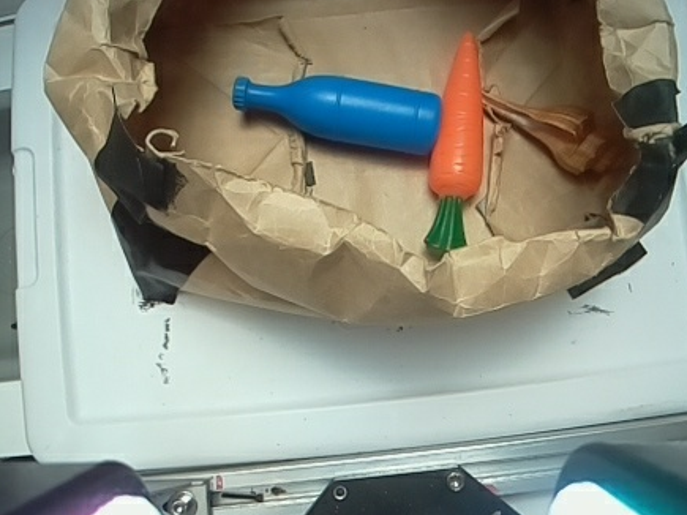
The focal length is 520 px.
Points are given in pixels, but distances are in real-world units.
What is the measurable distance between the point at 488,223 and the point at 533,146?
6.1 cm

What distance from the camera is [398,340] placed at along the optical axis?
36.3cm

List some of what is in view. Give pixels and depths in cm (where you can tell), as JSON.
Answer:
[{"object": "white lid", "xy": [334, 381]}, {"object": "blue bottle", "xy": [341, 112]}, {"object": "carrot", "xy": [457, 128], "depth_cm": 34.1}]

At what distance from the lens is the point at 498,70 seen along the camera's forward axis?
0.371m

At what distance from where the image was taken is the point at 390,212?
1.164ft

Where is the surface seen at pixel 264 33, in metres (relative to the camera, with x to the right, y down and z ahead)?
(-0.056, -0.159, 0.380)

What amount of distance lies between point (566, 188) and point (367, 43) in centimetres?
17.0

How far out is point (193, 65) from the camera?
373 mm

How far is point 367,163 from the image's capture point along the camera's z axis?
1.191 ft

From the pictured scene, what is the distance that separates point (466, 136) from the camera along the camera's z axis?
339 mm

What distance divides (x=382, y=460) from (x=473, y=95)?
0.252 metres

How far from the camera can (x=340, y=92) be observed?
1.125ft

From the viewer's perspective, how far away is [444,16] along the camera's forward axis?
380 mm

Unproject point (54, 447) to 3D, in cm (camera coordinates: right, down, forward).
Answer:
(-20.6, 13.4, 34.9)
